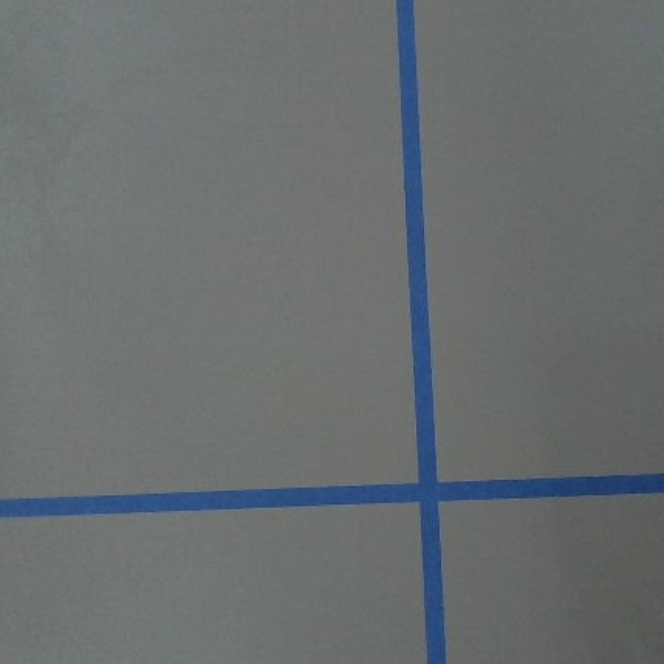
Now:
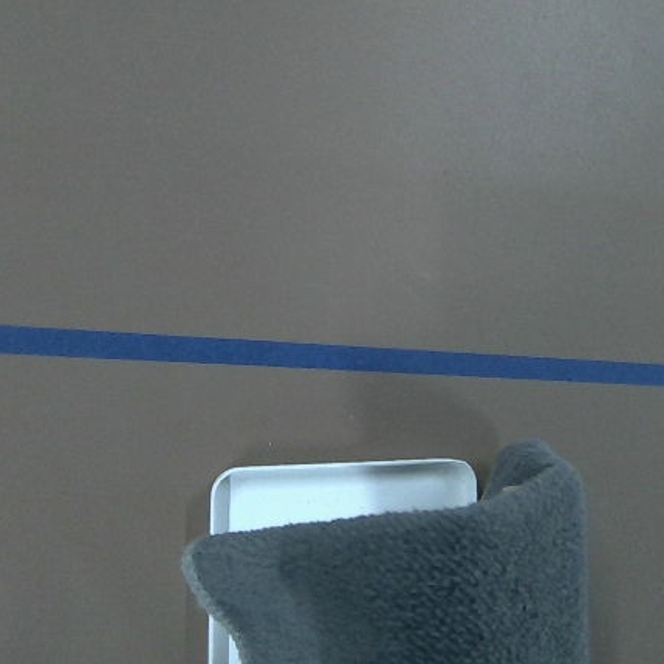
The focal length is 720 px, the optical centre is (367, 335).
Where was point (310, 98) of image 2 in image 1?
out of view
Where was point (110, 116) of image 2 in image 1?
[607, 327]
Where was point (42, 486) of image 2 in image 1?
[602, 584]
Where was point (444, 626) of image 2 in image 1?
out of view
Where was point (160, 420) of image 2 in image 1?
out of view
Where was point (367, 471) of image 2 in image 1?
out of view
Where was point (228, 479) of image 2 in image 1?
out of view
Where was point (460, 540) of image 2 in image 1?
out of view
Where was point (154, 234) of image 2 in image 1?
[647, 404]
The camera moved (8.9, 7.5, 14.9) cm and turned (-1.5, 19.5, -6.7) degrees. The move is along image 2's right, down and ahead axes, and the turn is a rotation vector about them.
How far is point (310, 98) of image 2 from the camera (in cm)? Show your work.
In image 1: out of view, so can't triangulate
Depth by eye ≈ 29.5 cm
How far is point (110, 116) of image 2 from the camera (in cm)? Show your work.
In image 1: (607, 327)
Lens distortion: small
Corrected for the turn = (607, 327) rotated by (1.5, -19.5, 6.7) degrees = (355, 322)
Parallax in x = 355 − 110 = 245 px
Pixels from centre = 355 − 367 = -12 px
Depth = (focal length × move right − pixels from centre × move ahead) ÷ parallax = (720 × 8.9 − (-12) × 14.9) ÷ 245 = (6408 − (-178.8)) ÷ 245 = 6586.8 ÷ 245 = 26.9 cm
